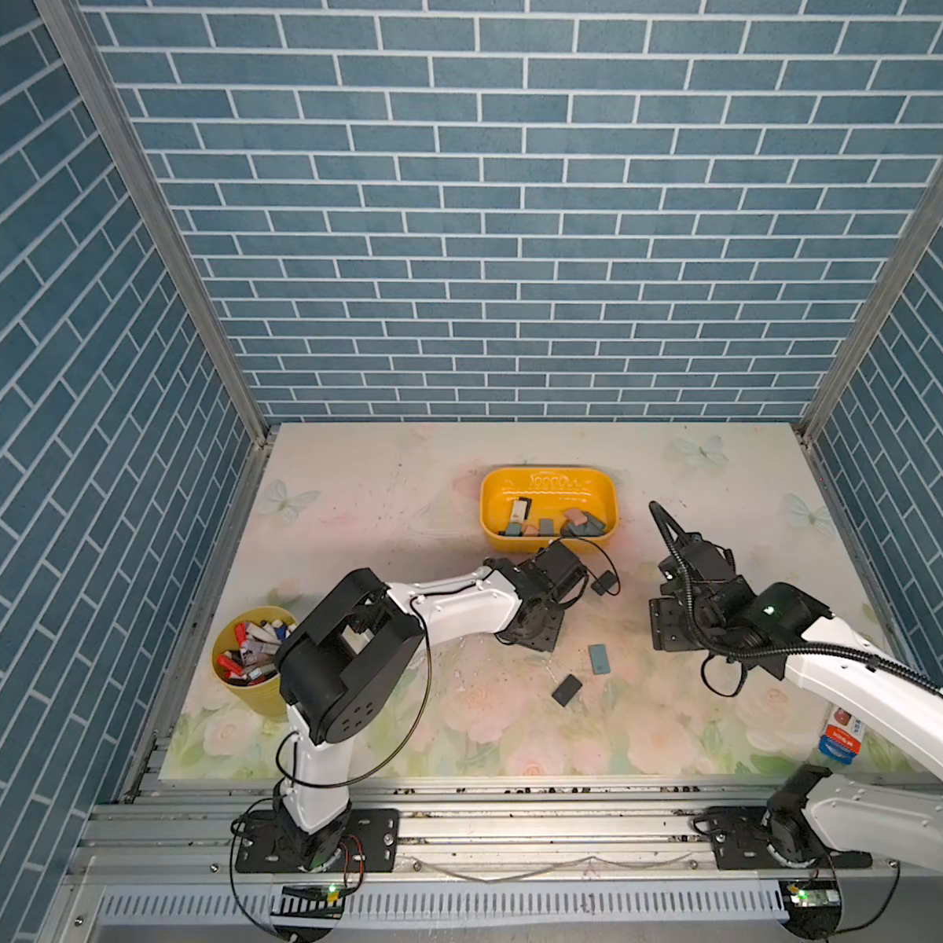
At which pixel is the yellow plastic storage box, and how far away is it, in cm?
(554, 490), 112.4 cm
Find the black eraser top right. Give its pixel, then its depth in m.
(607, 579), 0.993 m
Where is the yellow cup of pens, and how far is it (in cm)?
(247, 661), 78.1 cm
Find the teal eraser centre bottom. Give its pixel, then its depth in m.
(600, 665), 0.901 m
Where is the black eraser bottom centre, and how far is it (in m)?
(570, 687), 0.883 m
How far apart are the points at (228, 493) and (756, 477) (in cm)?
105.9
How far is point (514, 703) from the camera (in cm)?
87.2
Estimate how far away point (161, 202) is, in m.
0.885
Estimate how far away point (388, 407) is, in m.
1.237
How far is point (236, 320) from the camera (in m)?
1.063
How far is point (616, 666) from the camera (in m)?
0.909
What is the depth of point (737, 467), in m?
1.179
